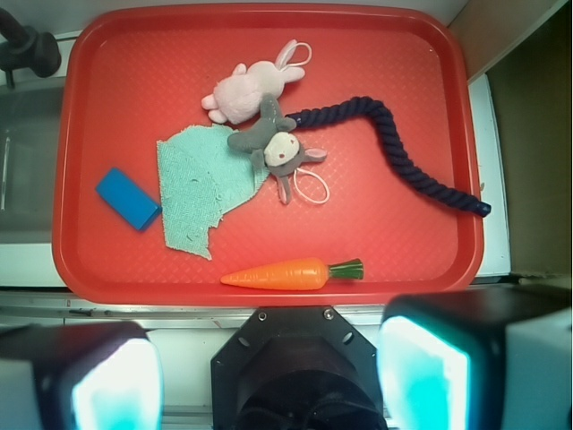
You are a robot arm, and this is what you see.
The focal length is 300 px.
[request] What depth does the camera see the grey plush bunny at column 273, row 145 at? Roughly is fine.
[reply] The z-distance from the camera to the grey plush bunny at column 273, row 145 is 253 millimetres.
[request] please estimate depth for the cloth at column 198, row 186
Roughly is fine.
[reply] Looking through the camera, the cloth at column 198, row 186 is about 276 millimetres away.
[request] Estimate the true distance between the grey plush bunny at column 273, row 145 and the toy carrot at column 286, row 273. Roughly is fine.
[reply] In the real scene, the grey plush bunny at column 273, row 145 and the toy carrot at column 286, row 273 are separated by 111 millimetres, point to point.
[request] The pink plush bunny at column 246, row 89 — depth? Roughly is fine.
[reply] The camera is separated from the pink plush bunny at column 246, row 89 by 253 millimetres.
[request] Find the distance between the tray at column 430, row 107 and the camera. Roughly is fine.
[reply] Looking through the camera, the tray at column 430, row 107 is about 294 millimetres away.
